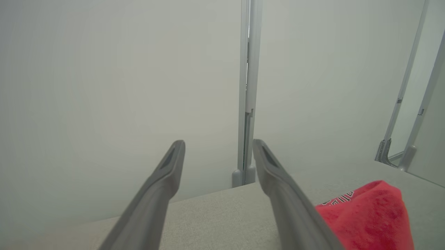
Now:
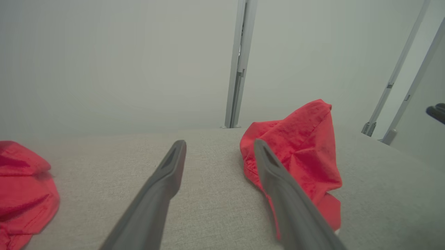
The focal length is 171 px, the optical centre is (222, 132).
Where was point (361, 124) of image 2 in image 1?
[376, 144]
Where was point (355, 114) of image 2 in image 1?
[370, 134]
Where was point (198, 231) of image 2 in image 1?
out of view
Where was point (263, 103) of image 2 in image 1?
[276, 140]
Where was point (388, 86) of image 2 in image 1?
[398, 101]
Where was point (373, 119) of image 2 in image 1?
[388, 136]
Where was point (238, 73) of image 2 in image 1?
[247, 113]
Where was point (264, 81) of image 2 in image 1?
[274, 118]
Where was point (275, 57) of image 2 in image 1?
[282, 92]
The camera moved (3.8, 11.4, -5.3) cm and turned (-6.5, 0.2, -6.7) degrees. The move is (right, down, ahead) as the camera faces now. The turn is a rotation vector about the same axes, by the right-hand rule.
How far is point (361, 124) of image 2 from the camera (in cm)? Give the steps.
Same point in image 1: (376, 144)
Lens distortion: too large to triangulate
Depth by eye: about 108.5 cm
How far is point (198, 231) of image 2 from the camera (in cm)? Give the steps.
Same point in image 1: out of view, so can't triangulate
Depth by eye: about 20.2 cm
